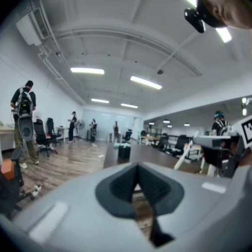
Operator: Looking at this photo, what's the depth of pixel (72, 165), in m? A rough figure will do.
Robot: 1.58 metres from the camera.
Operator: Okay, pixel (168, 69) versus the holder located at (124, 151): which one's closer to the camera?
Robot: Should be the holder located at (124, 151).
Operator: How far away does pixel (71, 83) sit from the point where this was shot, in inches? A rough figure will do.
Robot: 135 inches or so.
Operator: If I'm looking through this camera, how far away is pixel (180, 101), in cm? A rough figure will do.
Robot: 273 centimetres, roughly.
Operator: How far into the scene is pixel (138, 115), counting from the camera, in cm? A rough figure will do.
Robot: Depth: 628 centimetres.
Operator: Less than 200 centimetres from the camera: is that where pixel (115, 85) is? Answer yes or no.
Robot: No.
